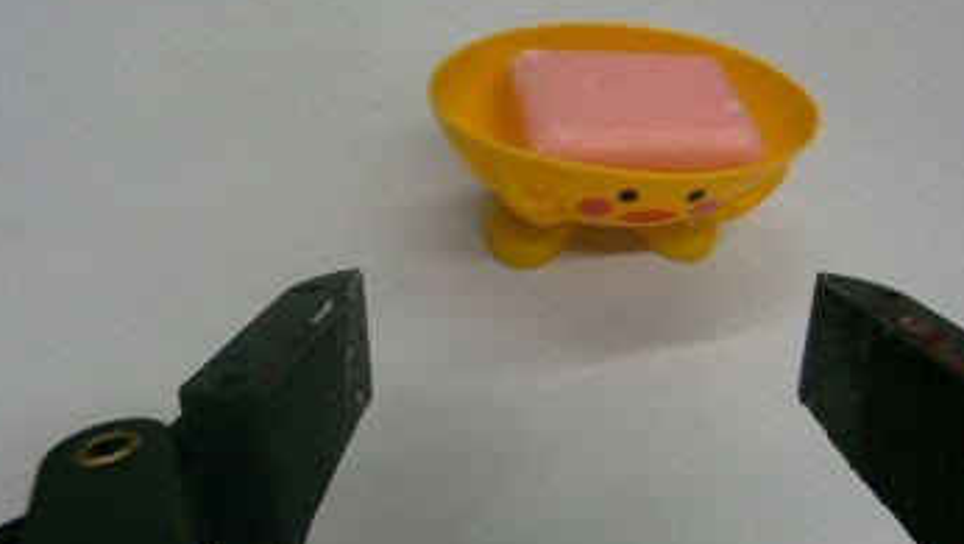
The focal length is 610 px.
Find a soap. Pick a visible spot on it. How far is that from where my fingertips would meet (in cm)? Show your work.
Where the fingertips would meet: at (578, 314), depth ≈ 11.4 cm
Soap: at (639, 112), depth ≈ 18.6 cm
Forward = object depth - fingertip depth = 18.6 - 11.4 = 7.2 cm
Right of the fingertips ≈ 2.5 cm
Down from the fingertips ≈ -5.7 cm
Total distance = sqrt(forward^2 + right^2 + down^2) = sqrt(7.2^2 + 2.5^2 + (-5.7)^2) = 9.5 cm
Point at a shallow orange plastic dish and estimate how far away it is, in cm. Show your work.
Position in the image: (672, 207)
Opposite edges: (451, 148), (813, 135)
Size in the image = sqrt((813 - 451)^2 + (148 - 135)^2) = 362 px
Real size ≈ 11.7 cm
Depth = focal length * real size / size in the image = 610 * 11.7 / 362 = 19.7 cm
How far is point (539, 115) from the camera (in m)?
0.179
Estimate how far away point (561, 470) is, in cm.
17.4
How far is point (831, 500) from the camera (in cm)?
18.1
